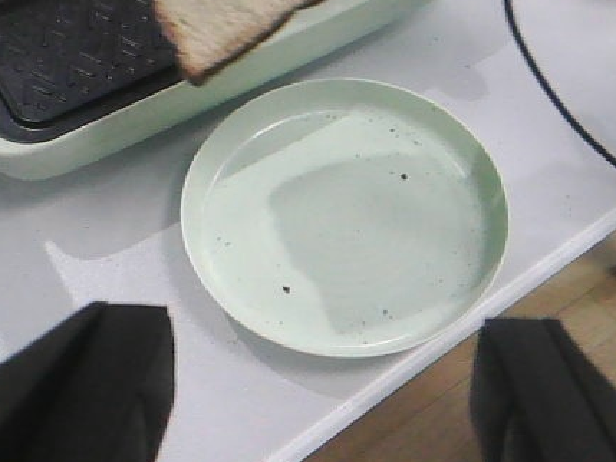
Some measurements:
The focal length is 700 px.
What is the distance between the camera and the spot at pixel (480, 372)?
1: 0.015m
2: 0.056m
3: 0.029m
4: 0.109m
4

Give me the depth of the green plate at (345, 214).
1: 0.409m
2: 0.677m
1

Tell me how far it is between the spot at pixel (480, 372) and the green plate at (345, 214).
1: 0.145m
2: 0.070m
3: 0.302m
3

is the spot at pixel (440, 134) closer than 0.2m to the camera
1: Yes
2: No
2

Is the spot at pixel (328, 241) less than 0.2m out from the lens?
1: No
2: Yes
1

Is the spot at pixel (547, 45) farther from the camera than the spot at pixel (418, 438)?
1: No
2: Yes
1

